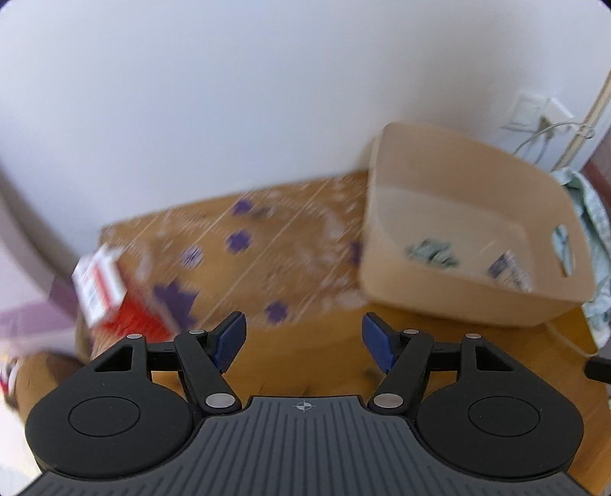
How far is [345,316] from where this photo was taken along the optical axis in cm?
29.7

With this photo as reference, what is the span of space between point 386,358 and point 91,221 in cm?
37.9

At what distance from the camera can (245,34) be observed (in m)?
0.223

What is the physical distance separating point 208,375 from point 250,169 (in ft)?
1.123

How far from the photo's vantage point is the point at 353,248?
1.127 ft

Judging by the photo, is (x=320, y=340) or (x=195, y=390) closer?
(x=195, y=390)

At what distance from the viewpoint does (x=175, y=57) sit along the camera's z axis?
22.4 centimetres

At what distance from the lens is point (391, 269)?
228 millimetres

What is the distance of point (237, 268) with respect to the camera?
326 millimetres

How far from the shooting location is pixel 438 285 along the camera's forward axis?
0.222 meters

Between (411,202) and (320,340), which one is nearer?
(320,340)

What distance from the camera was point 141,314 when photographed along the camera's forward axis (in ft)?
0.680

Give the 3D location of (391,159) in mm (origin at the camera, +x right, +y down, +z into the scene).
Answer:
(107, -121, 340)

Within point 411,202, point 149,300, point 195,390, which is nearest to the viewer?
point 195,390

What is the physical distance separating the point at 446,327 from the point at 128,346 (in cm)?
31.0

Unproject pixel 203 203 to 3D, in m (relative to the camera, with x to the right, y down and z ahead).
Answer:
(-0.148, -0.072, 0.381)

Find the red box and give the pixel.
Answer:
(111,298)

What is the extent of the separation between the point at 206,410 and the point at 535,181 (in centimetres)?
43.4
